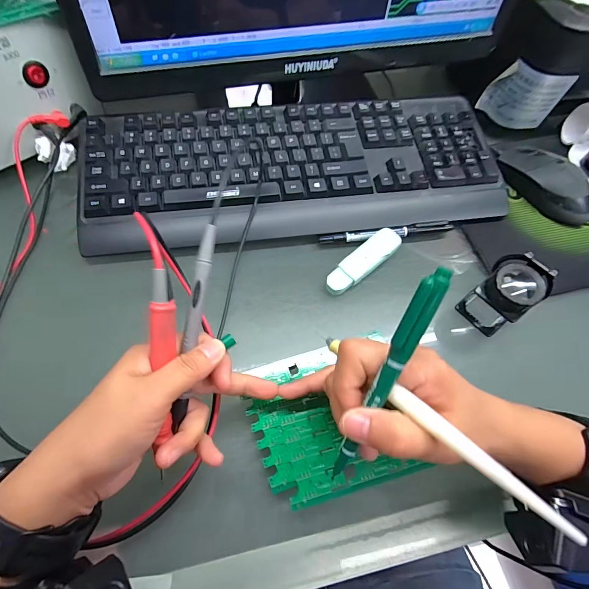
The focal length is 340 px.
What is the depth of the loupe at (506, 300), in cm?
30.4
